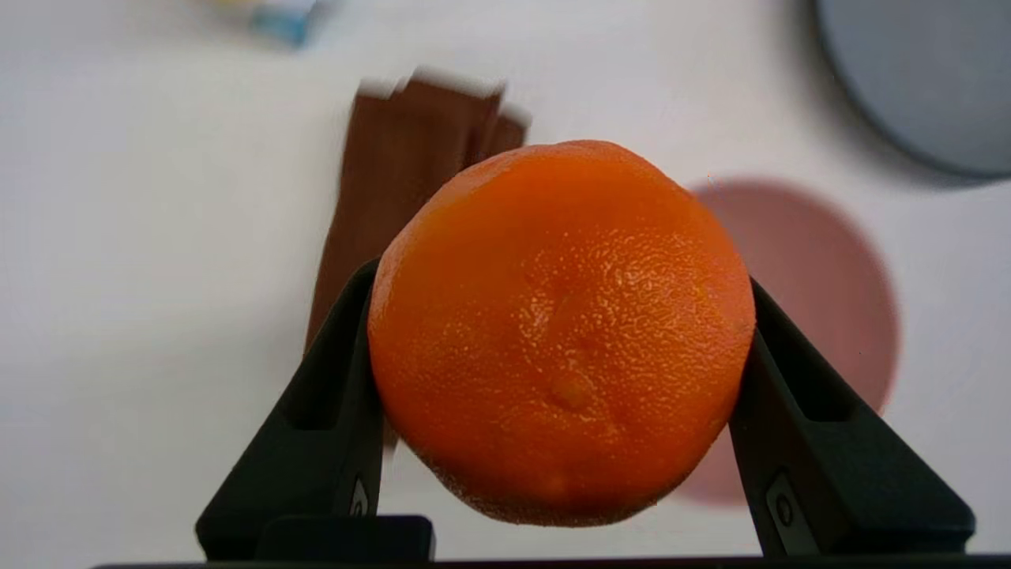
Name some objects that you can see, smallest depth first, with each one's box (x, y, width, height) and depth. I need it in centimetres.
- brown cloth: [306, 74, 220, 277], 24.0 cm
- gray plate: [816, 0, 195, 177], 28.8 cm

